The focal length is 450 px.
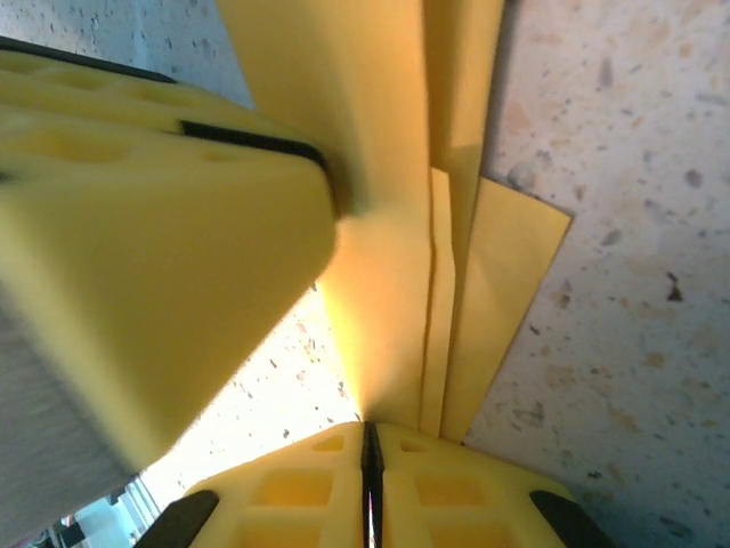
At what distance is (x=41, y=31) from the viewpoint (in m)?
0.168

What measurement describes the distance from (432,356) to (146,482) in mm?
270

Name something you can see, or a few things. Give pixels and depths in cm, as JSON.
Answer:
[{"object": "table", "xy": [639, 228], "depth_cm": 5.0}, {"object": "paper", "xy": [376, 171], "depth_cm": 6.5}]

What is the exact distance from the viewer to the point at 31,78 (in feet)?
0.211

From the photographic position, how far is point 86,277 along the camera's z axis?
39mm

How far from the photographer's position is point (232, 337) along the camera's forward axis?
5.4 centimetres

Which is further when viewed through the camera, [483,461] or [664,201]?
[483,461]

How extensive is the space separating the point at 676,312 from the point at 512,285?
0.063 feet

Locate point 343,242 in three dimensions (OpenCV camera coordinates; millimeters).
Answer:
(-4, -6, 76)

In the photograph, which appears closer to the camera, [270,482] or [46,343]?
[46,343]

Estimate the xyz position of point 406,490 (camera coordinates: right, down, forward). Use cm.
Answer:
(0.6, 3.0, 6.3)

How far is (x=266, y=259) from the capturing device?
0.055m

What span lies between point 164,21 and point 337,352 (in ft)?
0.291

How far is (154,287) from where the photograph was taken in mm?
44

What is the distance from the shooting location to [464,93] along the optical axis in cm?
5.5

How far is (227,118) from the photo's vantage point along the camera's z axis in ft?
0.225
